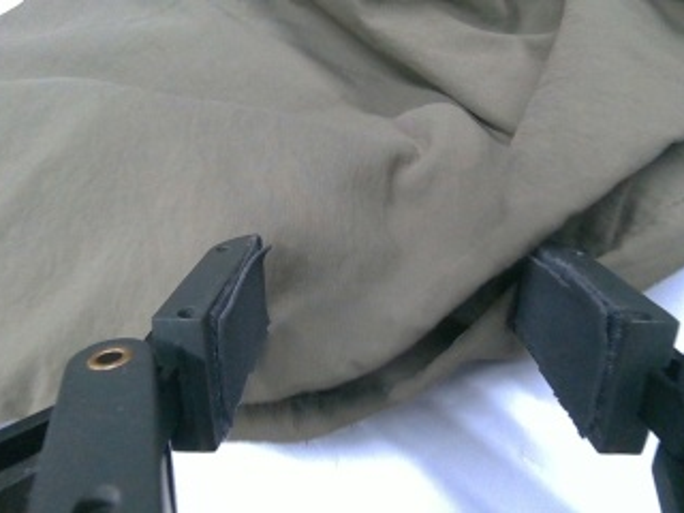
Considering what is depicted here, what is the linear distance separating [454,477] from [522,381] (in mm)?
29

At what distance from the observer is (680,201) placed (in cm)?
10.3

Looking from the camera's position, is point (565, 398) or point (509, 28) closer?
point (565, 398)

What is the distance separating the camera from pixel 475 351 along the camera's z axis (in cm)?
9.9

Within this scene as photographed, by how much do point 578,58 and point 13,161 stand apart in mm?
186

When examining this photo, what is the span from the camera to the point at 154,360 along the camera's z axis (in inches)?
2.75

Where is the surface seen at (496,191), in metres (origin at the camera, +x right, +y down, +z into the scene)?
(0.037, -0.015, 0.109)

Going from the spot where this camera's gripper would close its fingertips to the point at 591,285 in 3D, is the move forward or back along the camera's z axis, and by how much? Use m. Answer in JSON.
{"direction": "back", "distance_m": 0.036}

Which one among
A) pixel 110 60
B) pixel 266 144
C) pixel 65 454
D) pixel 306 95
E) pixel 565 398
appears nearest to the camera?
pixel 65 454

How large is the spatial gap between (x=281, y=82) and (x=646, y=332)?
0.523ft

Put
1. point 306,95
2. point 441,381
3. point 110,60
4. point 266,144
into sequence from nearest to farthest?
point 441,381 → point 266,144 → point 306,95 → point 110,60

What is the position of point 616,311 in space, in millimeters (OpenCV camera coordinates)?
(42, 8, 70)

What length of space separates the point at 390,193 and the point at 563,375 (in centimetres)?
6.2

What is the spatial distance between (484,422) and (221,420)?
0.238 feet

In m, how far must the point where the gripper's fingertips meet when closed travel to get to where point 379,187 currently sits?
0.03

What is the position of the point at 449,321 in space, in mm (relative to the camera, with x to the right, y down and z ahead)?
(25, 15, 109)

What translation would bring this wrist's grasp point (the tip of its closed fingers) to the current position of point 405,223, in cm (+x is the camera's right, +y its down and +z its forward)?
(0.4, -1.5, 0.5)

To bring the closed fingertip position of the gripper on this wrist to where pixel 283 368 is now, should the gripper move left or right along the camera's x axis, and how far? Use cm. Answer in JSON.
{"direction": "left", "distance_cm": 2.5}

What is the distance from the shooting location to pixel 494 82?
15.1 centimetres

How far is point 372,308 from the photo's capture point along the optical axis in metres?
0.11

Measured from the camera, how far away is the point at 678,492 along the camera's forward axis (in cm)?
6.3

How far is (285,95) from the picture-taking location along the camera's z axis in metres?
0.18

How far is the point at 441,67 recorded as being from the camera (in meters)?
0.16

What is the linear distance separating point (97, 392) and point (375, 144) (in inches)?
3.73

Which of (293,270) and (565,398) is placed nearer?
(565,398)

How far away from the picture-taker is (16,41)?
0.814 ft

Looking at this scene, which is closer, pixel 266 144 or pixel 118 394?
pixel 118 394
